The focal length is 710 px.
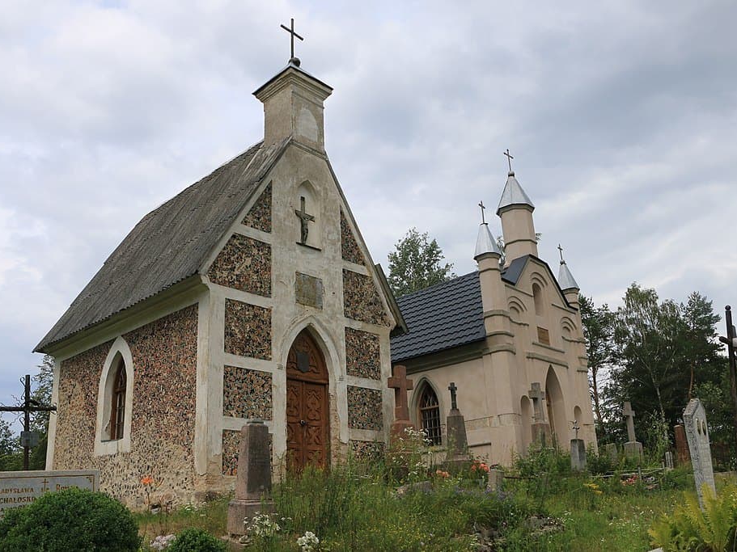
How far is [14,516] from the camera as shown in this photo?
7.87m

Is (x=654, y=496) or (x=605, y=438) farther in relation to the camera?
(x=605, y=438)

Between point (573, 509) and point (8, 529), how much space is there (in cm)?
871

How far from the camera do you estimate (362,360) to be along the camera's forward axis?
15.6 metres

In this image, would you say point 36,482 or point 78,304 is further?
point 78,304

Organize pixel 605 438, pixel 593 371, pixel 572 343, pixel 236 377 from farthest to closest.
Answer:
pixel 593 371 → pixel 605 438 → pixel 572 343 → pixel 236 377

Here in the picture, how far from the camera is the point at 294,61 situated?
1662 cm

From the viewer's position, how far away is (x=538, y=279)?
23.4 m

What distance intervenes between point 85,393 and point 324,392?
554 centimetres

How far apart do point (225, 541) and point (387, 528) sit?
193cm

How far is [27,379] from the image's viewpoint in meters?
20.0

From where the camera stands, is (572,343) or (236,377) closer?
(236,377)

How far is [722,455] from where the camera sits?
2630 cm

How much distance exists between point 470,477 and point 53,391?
10282 mm

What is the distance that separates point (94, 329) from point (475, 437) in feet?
35.6

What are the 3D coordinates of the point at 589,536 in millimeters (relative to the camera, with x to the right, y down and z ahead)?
(3132, 3695, 10037)

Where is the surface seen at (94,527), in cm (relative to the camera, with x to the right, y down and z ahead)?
(-299, 274, 770)

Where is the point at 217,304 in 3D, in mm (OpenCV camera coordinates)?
(-2764, 517, 12917)

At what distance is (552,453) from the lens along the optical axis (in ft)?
53.9

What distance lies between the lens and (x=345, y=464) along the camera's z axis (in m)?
13.1

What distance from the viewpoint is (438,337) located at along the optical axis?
22.2 meters

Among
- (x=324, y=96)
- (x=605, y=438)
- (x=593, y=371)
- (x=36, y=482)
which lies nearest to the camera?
(x=36, y=482)

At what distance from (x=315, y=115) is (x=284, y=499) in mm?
9859
